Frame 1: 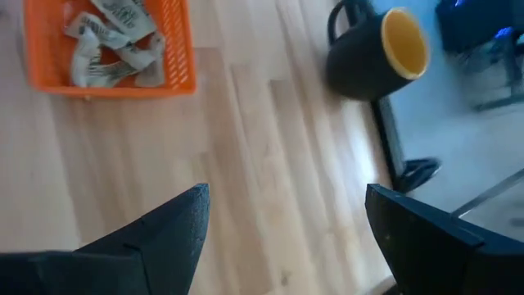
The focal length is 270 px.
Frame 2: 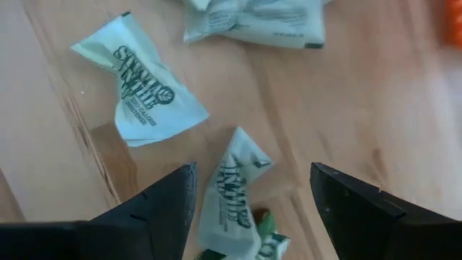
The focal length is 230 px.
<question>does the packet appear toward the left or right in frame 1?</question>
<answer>left</answer>
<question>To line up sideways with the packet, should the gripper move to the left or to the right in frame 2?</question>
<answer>left</answer>
